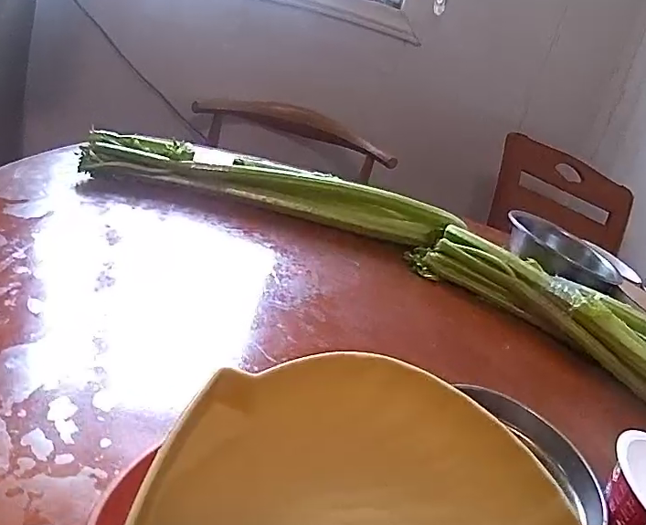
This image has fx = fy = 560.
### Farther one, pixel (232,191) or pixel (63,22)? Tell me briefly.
pixel (63,22)

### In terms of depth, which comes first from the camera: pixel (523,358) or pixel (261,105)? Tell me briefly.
Should be pixel (523,358).

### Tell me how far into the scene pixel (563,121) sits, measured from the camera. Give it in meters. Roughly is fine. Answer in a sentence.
I'd estimate 1.5 metres.

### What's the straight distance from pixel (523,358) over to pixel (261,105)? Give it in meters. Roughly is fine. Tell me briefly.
Around 1.0 metres, point to point.

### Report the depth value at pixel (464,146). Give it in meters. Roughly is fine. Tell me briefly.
About 1.5 metres.

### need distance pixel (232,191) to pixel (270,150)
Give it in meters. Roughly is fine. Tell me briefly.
Looks like 0.9 metres.

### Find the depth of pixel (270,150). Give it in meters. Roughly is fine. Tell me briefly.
1.4 metres.

